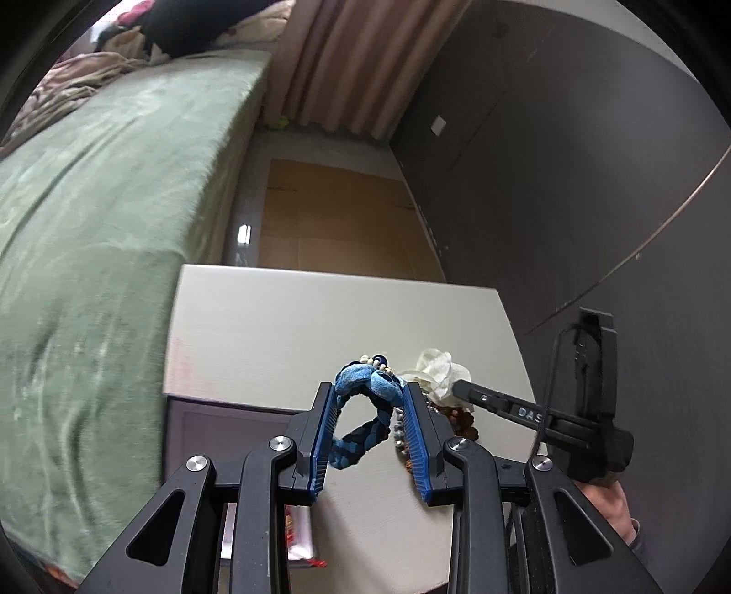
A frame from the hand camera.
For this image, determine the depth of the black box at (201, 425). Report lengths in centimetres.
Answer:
19.0
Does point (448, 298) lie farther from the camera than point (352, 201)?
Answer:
No
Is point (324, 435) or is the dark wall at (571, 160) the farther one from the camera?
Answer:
dark wall at (571, 160)
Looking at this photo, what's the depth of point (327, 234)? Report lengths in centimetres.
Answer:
96.7
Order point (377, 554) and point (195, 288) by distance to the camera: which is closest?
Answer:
point (377, 554)
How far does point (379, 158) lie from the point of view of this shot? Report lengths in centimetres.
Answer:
139.9
